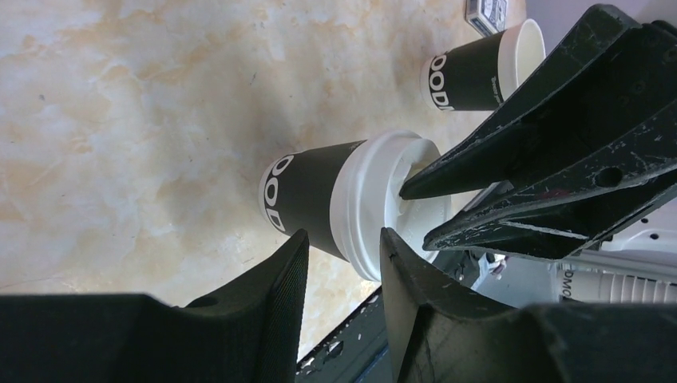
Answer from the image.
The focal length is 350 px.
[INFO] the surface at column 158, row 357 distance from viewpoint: 3.6 cm.
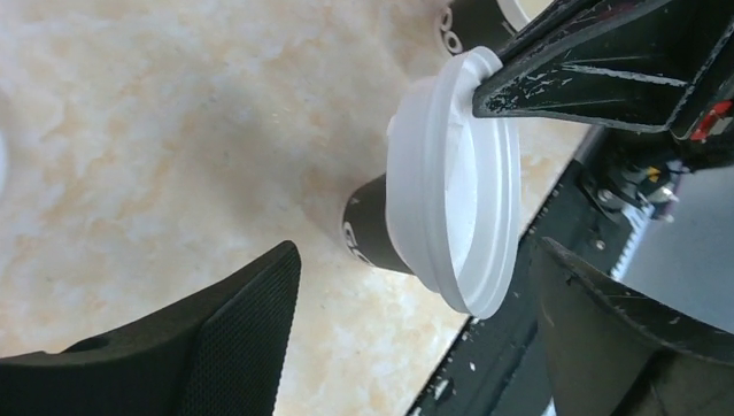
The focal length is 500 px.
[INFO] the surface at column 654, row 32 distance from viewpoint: 16.6 cm.
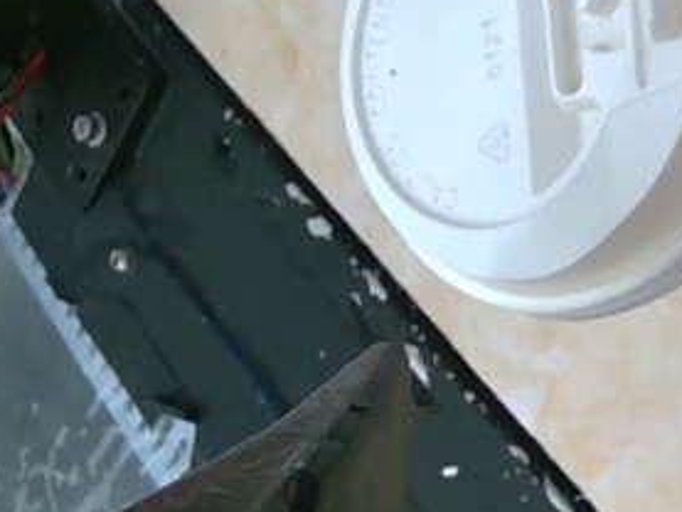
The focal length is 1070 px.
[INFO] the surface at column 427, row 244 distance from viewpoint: 19.1 cm.
